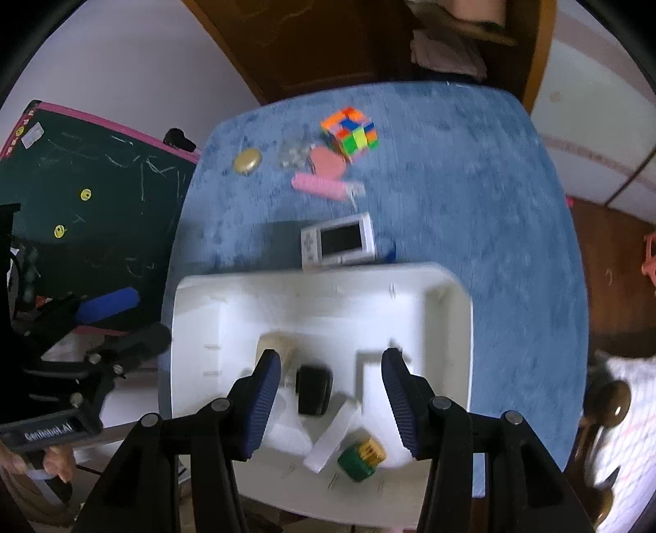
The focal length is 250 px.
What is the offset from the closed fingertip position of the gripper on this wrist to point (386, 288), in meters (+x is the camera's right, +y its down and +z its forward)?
(0.055, -0.038, 0.129)

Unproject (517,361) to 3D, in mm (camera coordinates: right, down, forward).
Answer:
(208, 80, 221)

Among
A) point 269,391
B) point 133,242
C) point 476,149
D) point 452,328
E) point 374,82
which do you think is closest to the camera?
point 269,391

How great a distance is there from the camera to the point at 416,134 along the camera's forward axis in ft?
1.020

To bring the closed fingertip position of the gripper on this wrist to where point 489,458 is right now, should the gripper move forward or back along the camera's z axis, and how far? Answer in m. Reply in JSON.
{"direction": "back", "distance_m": 0.072}

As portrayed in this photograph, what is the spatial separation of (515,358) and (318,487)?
26.5 centimetres

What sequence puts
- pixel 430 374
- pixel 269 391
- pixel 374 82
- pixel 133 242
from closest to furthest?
pixel 269 391, pixel 430 374, pixel 133 242, pixel 374 82

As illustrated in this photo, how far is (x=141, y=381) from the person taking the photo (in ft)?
1.849

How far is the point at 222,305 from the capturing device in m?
0.335

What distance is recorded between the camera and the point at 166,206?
50.7 cm

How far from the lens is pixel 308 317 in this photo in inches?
11.81

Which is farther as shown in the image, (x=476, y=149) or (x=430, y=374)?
(x=476, y=149)

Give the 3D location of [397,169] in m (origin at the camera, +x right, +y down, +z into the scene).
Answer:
(0.088, -0.163, 0.308)

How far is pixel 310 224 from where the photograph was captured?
327mm

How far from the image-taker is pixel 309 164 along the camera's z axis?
0.348m

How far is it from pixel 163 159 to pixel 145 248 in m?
0.240

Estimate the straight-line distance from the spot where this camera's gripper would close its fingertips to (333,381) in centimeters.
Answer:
16.2

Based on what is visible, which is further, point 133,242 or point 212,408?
point 133,242

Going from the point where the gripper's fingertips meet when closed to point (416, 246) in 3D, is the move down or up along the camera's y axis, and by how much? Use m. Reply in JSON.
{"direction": "up", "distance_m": 0.088}

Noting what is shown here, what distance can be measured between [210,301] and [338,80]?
138.1cm

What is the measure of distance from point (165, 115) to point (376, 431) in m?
1.140

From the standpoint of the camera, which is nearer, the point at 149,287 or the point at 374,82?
the point at 149,287

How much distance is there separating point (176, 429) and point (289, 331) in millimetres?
243

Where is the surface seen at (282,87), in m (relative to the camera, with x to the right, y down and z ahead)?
(-0.285, -1.164, 1.093)

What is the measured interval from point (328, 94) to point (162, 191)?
0.452 m

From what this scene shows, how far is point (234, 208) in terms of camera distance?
0.373 meters

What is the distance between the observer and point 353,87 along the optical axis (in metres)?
0.366
